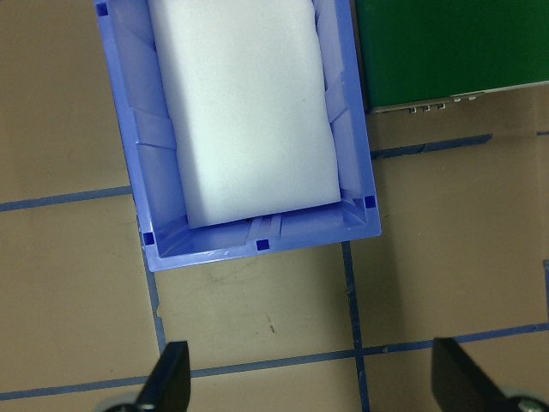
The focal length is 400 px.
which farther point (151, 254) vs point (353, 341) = point (353, 341)
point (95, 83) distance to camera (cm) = 47.5
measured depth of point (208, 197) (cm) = 46.3
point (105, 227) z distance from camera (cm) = 50.1
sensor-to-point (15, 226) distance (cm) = 50.4
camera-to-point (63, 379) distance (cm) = 53.5
